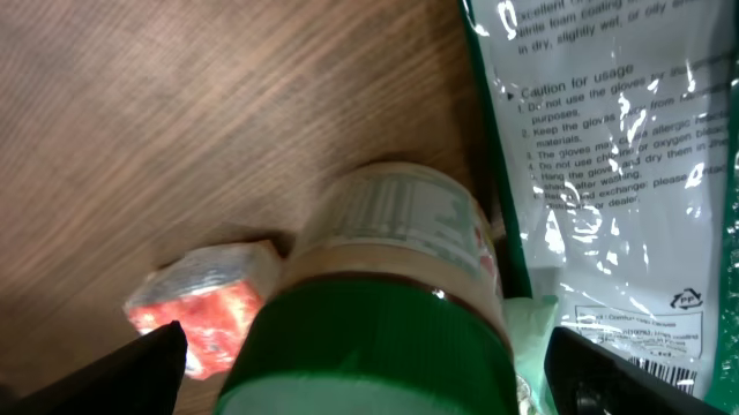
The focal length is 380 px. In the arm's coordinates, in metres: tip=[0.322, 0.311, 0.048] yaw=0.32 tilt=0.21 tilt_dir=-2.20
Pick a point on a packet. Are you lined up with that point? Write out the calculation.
Packet: at (604, 74)
Spot straight below the gripper: (393, 218)
Gap right in the picture ≈ 0.051 m
Gap up in the picture ≈ 0.059 m
Picture right, in the arm's axes = (cos(yaw), sin(yaw)) = (cos(0.32), sin(0.32)) = (0.949, 0.315)
Picture up, in the arm's axes = (-sin(yaw), cos(yaw)) = (-0.315, 0.949)
Move = gap right × picture right + gap up × picture up = 0.051 × (0.949, 0.315) + 0.059 × (-0.315, 0.949) = (0.030, 0.072) m
Goal = tip + move = (0.322, 0.311) + (0.030, 0.072) = (0.352, 0.383) m
Distance to move = √(0.030² + 0.072²) = 0.078 m
Lined up (within 0.02 m)? 0.078 ≥ 0.02, so no
